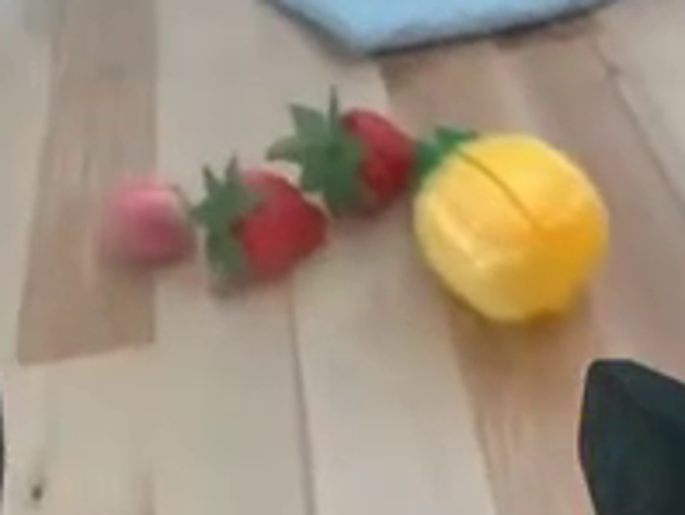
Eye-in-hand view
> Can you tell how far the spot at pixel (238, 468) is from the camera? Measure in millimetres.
In this image, the depth of the spot at pixel (238, 468) is roughly 308 millimeters.
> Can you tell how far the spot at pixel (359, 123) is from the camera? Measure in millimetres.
In this image, the depth of the spot at pixel (359, 123) is roughly 363 millimeters.
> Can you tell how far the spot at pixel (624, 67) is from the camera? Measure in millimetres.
In this image, the depth of the spot at pixel (624, 67) is roughly 412 millimeters.
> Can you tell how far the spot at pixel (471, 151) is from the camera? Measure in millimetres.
In this image, the depth of the spot at pixel (471, 151) is roughly 328 millimeters.
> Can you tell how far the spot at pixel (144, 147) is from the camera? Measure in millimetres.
In this image, the depth of the spot at pixel (144, 147) is roughly 422 millimeters.
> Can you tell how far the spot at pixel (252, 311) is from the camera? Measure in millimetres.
In this image, the depth of the spot at pixel (252, 311) is roughly 350 millimeters.
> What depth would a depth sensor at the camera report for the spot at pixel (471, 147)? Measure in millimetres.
Relative to the camera, the spot at pixel (471, 147) sits at a depth of 331 millimeters.
